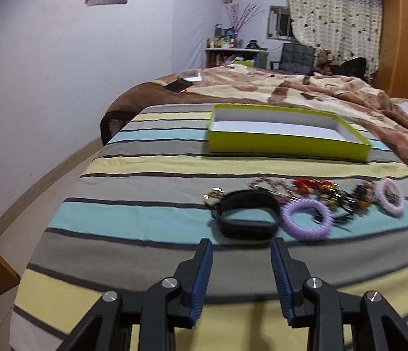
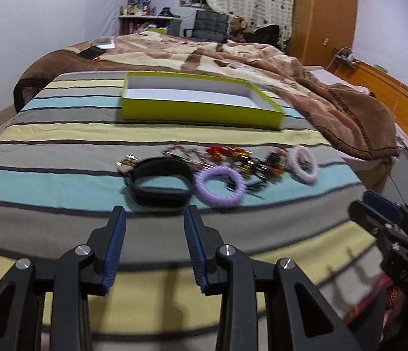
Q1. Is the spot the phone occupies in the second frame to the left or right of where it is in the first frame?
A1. left

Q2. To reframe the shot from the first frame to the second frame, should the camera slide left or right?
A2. right

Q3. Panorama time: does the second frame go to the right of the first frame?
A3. yes

